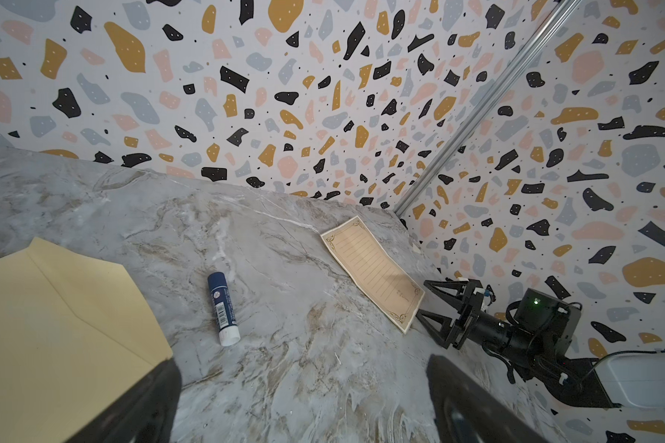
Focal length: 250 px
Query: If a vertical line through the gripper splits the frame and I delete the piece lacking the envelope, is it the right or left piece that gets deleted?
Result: right
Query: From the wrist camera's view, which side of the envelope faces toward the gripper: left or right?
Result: right
